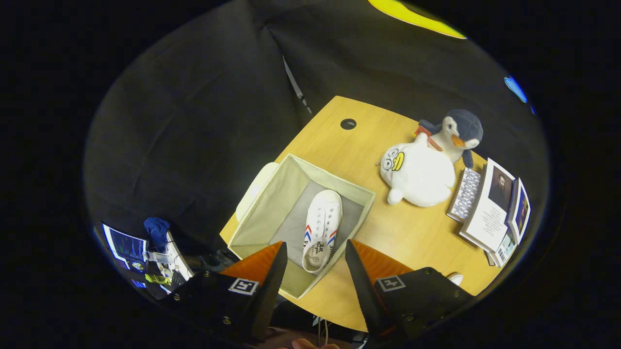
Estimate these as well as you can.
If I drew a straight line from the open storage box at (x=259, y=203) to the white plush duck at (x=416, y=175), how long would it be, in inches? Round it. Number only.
13

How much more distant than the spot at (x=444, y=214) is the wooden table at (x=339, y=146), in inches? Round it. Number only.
7

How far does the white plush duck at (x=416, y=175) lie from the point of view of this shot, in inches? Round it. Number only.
12

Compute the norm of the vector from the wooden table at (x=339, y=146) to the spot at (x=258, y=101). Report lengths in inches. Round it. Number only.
22

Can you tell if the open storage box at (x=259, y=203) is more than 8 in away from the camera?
Yes.

